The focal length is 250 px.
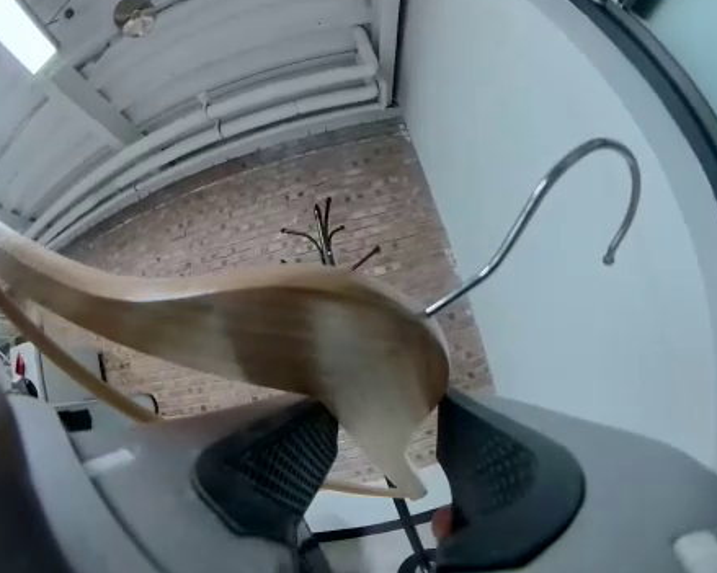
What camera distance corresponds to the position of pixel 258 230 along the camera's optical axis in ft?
4.666

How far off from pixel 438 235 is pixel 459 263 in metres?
0.205

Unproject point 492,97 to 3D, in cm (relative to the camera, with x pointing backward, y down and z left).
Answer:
(-55.7, -57.8, -39.4)

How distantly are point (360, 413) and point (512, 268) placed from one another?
87.9 centimetres

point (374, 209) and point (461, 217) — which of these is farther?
point (374, 209)

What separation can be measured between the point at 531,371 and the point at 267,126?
189.0cm

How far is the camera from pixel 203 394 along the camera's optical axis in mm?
1315

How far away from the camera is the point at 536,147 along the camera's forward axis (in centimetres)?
47.2

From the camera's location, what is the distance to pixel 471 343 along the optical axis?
1.235 metres

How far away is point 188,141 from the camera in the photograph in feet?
4.002

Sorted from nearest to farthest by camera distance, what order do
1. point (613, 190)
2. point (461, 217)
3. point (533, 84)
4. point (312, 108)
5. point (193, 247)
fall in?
point (613, 190) < point (533, 84) < point (461, 217) < point (312, 108) < point (193, 247)

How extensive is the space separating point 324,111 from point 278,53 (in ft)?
1.620

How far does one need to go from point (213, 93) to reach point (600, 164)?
2031mm

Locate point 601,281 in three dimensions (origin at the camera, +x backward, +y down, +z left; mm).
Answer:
(-392, -2, -534)

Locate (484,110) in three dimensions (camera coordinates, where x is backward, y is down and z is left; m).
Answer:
(-0.626, -0.580, -0.400)

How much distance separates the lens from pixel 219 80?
1196 mm

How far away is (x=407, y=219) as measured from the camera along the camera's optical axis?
4.476ft

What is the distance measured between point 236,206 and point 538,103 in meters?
1.604

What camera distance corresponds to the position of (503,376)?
1.047m

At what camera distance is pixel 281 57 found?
116.6 cm

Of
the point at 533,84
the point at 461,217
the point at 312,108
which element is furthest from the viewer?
the point at 312,108

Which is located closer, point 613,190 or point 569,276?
point 613,190

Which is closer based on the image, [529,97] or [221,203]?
[529,97]
